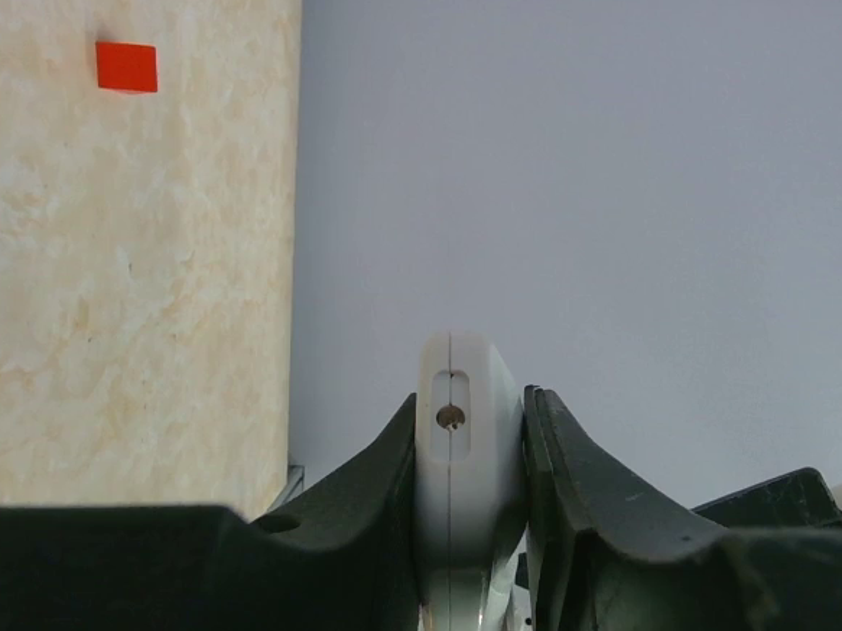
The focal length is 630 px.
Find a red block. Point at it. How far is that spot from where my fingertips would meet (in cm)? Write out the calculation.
Where the fingertips would meet: at (485, 403), depth ≈ 14.9 cm
Red block: at (124, 58), depth ≈ 35.5 cm
Ahead = object depth - fingertip depth = 35.5 - 14.9 = 20.6 cm
Right of the fingertips ≈ -20.7 cm
Down from the fingertips ≈ -17.1 cm
Distance = sqrt(ahead^2 + right^2 + down^2) = sqrt(20.6^2 + (-20.7)^2 + (-17.1)^2) = 33.8 cm
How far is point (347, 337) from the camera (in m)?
0.86
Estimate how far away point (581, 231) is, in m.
0.84
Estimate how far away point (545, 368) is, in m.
0.87
